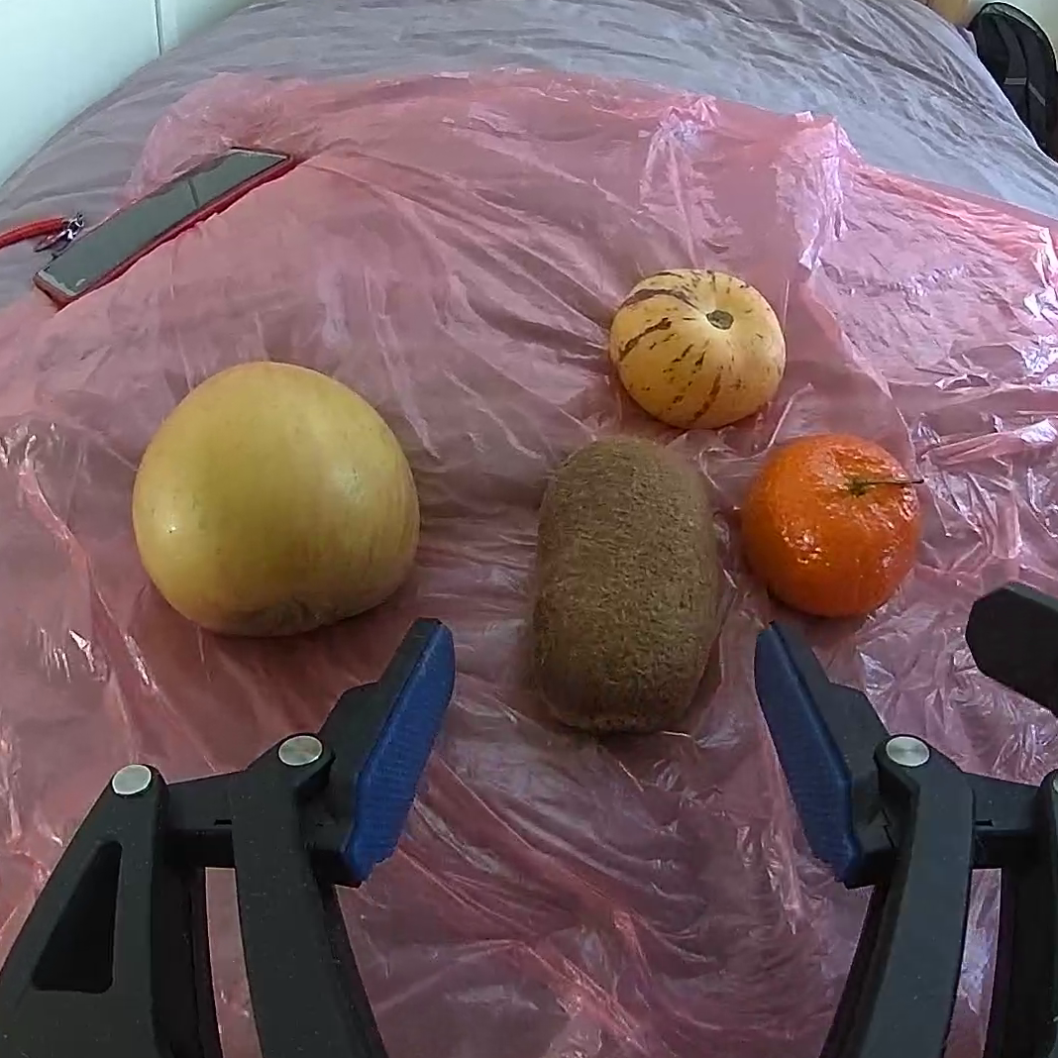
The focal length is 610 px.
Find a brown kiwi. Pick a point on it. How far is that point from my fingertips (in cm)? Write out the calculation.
Where the fingertips would meet: at (596, 631), depth ≈ 13.1 cm
Brown kiwi: at (624, 583), depth ≈ 12.4 cm
Forward = object depth − fingertip depth = 12.4 − 13.1 = -0.7 cm
Right of the fingertips ≈ 0.6 cm
Down from the fingertips ≈ -1.2 cm
Straight-line distance = √(forward² + right² + down²) = √((-0.7)² + 0.6² + (-1.2)²) = 1.5 cm
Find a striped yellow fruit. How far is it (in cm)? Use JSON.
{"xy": [698, 348], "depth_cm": 16.7}
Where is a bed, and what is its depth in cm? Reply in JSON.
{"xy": [597, 4], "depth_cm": 66.7}
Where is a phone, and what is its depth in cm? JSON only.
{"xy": [166, 222], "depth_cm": 23.8}
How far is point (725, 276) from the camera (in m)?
0.182
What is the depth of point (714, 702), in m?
0.127
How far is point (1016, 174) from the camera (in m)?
0.494
